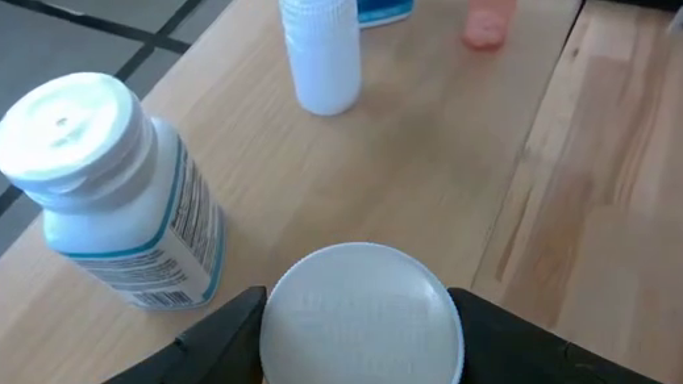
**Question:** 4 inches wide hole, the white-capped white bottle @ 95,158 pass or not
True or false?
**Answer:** true

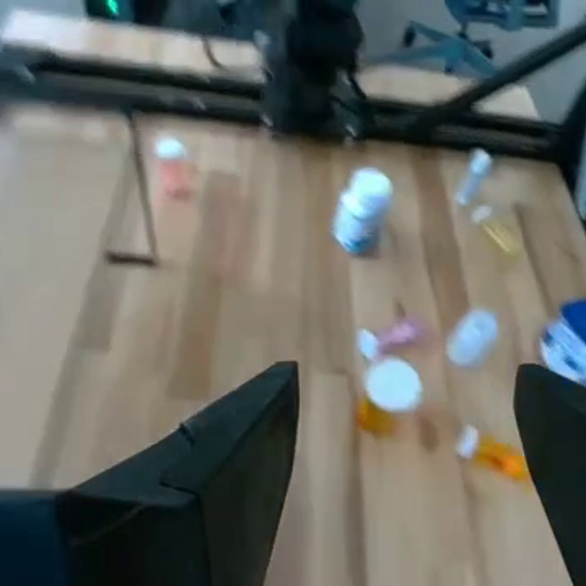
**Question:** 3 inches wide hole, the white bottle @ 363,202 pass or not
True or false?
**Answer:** true

